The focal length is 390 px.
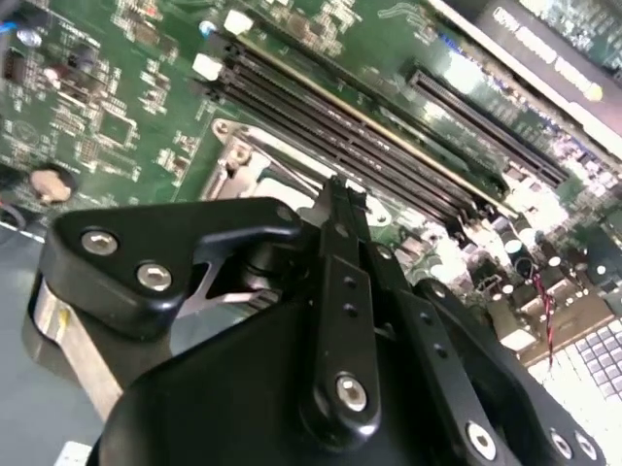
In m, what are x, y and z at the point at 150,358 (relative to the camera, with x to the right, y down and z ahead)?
(-0.029, 0.023, 0.069)

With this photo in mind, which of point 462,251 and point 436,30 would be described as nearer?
point 436,30

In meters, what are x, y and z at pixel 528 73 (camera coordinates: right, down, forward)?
(0.054, -0.039, 0.094)

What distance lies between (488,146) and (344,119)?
0.068 meters

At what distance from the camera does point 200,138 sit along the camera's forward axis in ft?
0.613

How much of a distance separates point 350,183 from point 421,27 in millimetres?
75

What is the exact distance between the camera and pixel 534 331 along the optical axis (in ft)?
0.723

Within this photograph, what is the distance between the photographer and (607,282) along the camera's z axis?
19.4 cm

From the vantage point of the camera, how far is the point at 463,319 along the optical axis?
0.349ft

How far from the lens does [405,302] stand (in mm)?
94

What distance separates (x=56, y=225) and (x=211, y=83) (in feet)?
0.341

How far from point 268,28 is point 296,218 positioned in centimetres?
8.4

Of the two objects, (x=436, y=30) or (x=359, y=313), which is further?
(x=436, y=30)

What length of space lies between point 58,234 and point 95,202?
166 millimetres

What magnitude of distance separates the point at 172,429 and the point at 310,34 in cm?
15.0

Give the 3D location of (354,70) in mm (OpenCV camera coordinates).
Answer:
(19, -68, 163)

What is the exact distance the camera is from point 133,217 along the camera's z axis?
8.2 cm

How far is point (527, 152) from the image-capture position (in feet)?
0.555

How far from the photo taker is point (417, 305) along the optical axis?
95 mm

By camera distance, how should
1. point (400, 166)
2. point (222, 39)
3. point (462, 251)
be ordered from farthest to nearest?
point (462, 251) > point (400, 166) > point (222, 39)

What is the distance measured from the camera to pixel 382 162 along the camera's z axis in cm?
18.5

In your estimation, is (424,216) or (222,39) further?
(424,216)

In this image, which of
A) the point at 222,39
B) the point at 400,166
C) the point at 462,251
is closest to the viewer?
the point at 222,39
